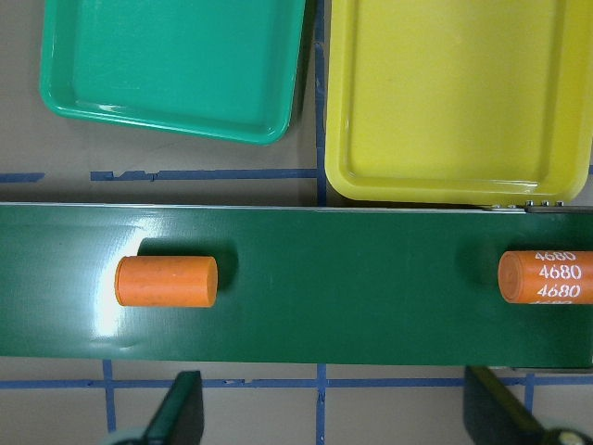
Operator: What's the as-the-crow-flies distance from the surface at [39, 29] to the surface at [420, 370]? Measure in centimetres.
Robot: 55.0 cm
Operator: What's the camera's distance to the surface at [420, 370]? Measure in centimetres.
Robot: 48.4 cm
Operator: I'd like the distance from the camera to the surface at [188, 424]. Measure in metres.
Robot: 0.129 m
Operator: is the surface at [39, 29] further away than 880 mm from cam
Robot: nope
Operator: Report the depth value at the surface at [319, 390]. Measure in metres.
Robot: 0.489 m
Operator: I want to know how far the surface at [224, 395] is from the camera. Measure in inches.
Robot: 19.4 in
